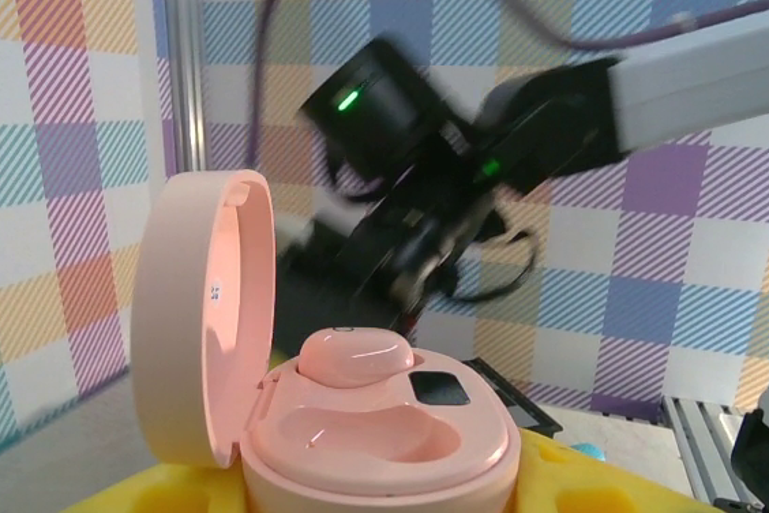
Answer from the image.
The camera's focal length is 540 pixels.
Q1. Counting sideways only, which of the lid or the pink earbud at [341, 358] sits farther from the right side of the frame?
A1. the lid

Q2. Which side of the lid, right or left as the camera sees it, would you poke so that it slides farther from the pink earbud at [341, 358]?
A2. right

